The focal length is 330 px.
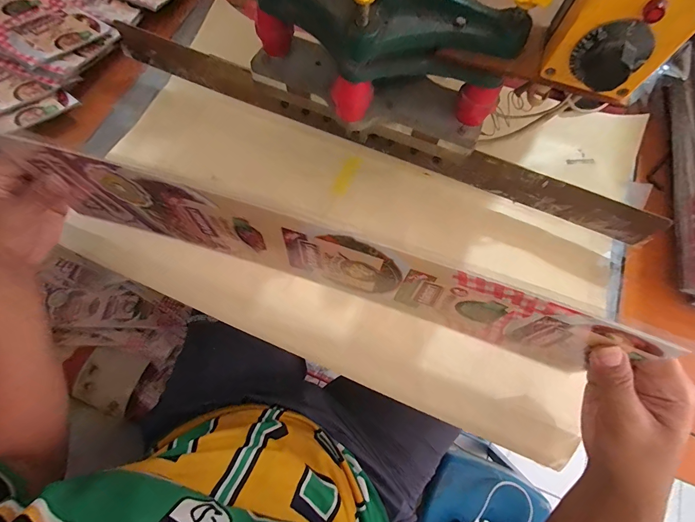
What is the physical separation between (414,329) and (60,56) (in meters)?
0.622

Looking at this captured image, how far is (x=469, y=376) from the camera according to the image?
389mm

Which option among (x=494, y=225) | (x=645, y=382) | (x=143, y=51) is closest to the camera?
(x=645, y=382)

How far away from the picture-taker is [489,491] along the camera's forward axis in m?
0.631

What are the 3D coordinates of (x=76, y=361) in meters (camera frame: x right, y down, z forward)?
(-0.871, 0.321, 1.060)

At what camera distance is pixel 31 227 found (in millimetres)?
323

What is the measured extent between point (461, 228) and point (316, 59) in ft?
0.888

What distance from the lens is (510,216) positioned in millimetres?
434

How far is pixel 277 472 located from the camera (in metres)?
0.348

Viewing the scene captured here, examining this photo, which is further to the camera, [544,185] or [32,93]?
[32,93]

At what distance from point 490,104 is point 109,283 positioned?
4.024ft

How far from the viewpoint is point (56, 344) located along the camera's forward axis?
3.541ft

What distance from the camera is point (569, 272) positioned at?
417 millimetres

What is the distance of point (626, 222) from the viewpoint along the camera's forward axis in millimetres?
389

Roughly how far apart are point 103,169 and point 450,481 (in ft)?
2.458

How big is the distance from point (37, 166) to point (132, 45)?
31.7cm

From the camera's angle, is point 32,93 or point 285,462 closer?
point 285,462

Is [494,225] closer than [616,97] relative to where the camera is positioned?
No

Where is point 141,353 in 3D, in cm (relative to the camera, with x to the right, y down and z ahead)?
(-66.5, 29.7, 106.4)

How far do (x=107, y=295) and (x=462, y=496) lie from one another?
3.826 feet

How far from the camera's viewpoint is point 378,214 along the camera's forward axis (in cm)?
45.5

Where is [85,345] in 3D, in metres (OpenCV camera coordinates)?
(-0.857, 0.274, 1.078)

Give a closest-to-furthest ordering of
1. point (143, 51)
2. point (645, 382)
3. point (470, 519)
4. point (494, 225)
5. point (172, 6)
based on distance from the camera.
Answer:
point (645, 382), point (494, 225), point (143, 51), point (172, 6), point (470, 519)
